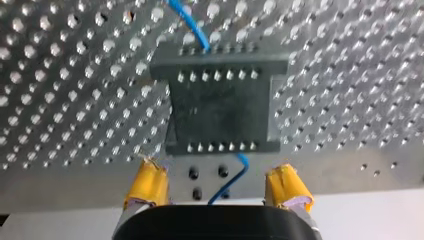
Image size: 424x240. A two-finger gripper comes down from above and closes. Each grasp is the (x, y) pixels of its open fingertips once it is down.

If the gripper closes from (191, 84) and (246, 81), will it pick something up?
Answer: No

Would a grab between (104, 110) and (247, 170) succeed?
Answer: No

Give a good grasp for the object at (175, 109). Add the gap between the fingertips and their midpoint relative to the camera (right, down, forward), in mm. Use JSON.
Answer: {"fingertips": [[146, 87], [292, 77]], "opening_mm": 67, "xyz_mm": [3, -21, 139]}

